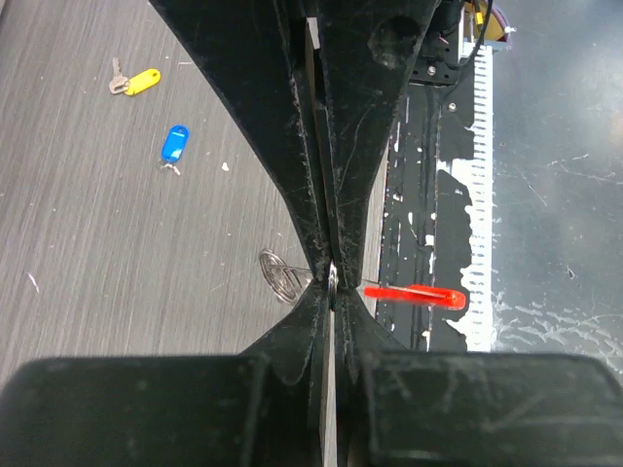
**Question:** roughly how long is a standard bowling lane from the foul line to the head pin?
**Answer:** it's about 60 feet, or a bit over 18 metres.

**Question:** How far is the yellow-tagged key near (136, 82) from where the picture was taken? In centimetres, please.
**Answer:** 53.2

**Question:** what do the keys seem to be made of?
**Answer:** they look like they're made of metal.

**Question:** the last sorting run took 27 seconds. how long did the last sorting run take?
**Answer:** 27 seconds

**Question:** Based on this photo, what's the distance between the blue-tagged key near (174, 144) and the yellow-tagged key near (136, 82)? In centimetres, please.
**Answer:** 10.1

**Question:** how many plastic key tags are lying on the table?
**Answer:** two tags

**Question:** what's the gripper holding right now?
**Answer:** a small whisk with a red handle

